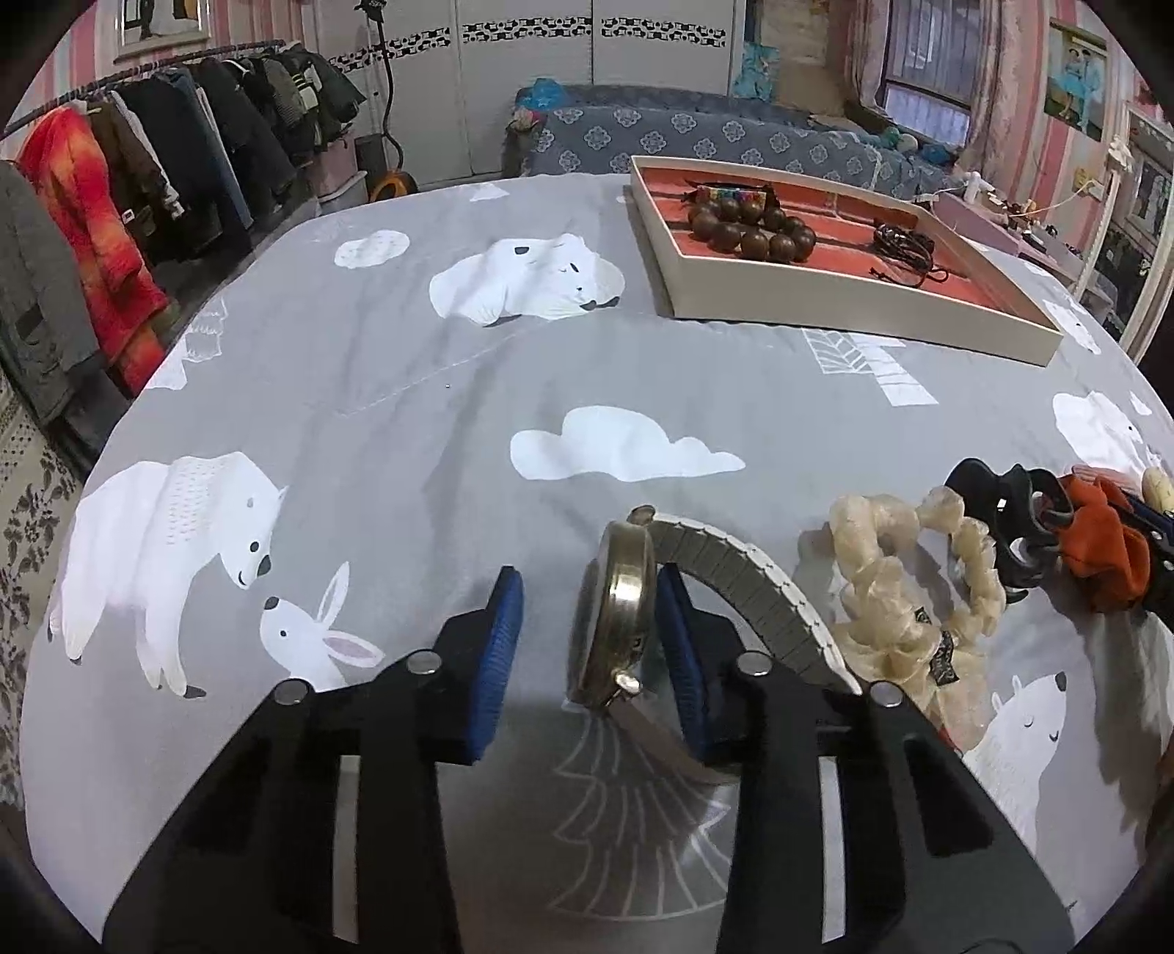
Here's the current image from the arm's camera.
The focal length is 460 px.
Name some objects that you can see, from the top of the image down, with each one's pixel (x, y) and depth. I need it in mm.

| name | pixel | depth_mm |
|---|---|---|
| blue patterned sofa | [584, 137] | 1146 |
| black cord | [913, 251] | 293 |
| beige scrunchie | [884, 638] | 90 |
| silver wristwatch | [608, 646] | 90 |

